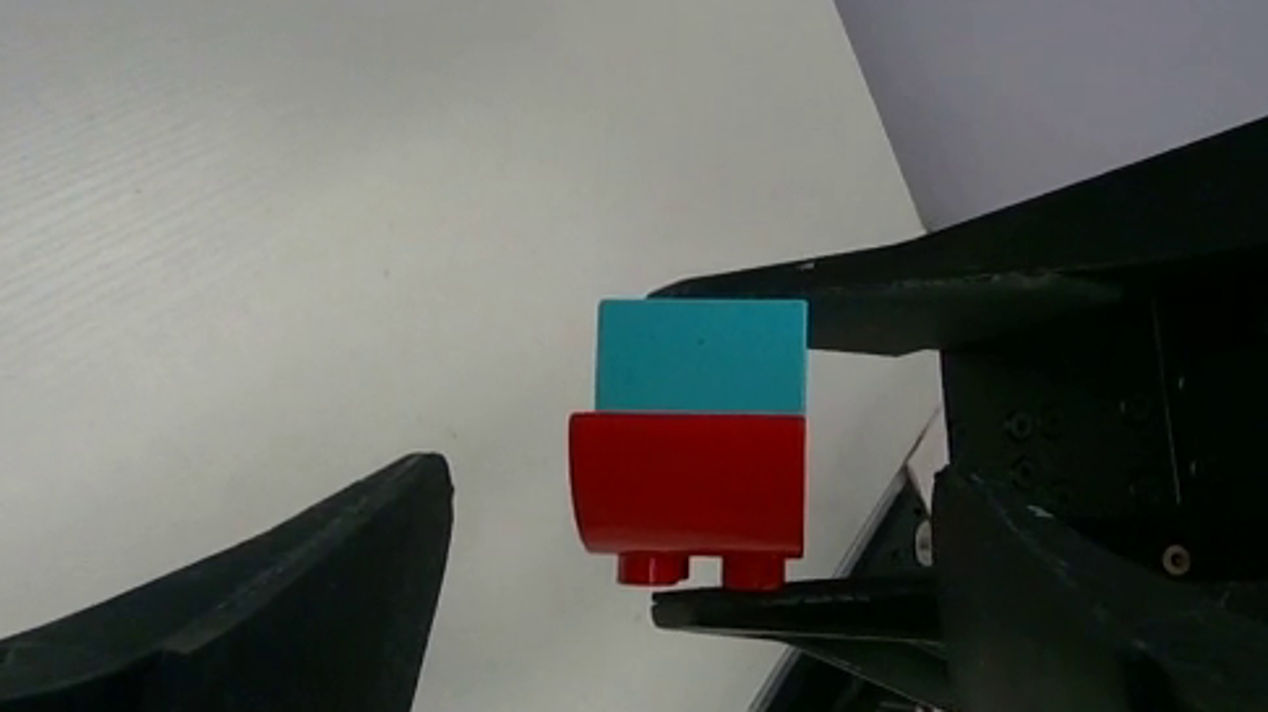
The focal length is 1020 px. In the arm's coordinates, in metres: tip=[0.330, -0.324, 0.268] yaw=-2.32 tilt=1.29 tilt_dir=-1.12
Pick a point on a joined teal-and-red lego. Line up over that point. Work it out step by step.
Joined teal-and-red lego: at (687, 462)
Where the gripper would land: (682, 478)
Offset right in the picture ≈ -0.003 m
Offset up in the picture ≈ 0.002 m
Picture right, in the arm's axes = (cos(yaw), sin(yaw)) = (cos(-2.32), sin(-2.32)) = (-0.681, -0.732)
Picture up, in the arm's axes = (-sin(yaw), cos(yaw)) = (0.732, -0.681)
Move = offset right × picture right + offset up × picture up = -0.003 × (-0.681, -0.732) + 0.002 × (0.732, -0.681) = (0.004, 0.001) m
Target = tip + move = (0.330, -0.324) + (0.004, 0.001) = (0.334, -0.323) m
Distance to move = √(0.004² + 0.001²) = 0.004 m
Lined up before moving (within 0.02 m)? 0.004 < 0.02, so yes
